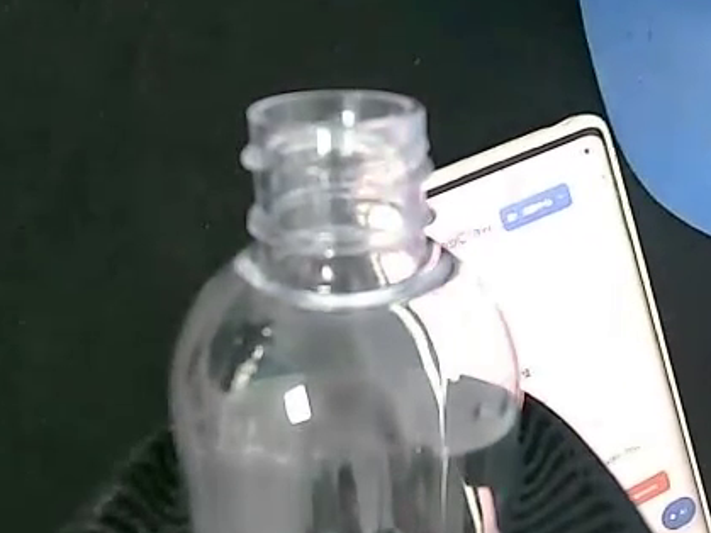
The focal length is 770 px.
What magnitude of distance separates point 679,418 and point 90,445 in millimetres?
182

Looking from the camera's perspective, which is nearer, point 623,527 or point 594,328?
point 623,527

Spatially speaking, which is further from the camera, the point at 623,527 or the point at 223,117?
the point at 223,117

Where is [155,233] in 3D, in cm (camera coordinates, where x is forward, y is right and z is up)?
(20.7, -5.2, 0.9)

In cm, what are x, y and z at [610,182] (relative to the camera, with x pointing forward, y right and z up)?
(22.9, 7.6, 2.5)

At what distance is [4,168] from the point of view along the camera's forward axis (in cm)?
19.8

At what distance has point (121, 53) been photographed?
0.200 metres

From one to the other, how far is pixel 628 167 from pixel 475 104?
5.3 cm

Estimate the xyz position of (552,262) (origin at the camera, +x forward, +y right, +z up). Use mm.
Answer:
(228, 59, 1)

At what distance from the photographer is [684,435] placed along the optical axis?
0.249 meters

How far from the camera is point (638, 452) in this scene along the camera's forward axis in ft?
0.803

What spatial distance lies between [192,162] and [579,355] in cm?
12.8

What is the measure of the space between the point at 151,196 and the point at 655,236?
5.94 inches

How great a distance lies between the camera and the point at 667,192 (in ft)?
0.771

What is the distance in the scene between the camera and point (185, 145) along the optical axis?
20.6 cm

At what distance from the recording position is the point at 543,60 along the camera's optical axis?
8.74 inches

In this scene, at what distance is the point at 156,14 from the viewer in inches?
7.89

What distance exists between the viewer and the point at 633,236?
0.234 metres

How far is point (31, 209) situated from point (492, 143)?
0.125 metres
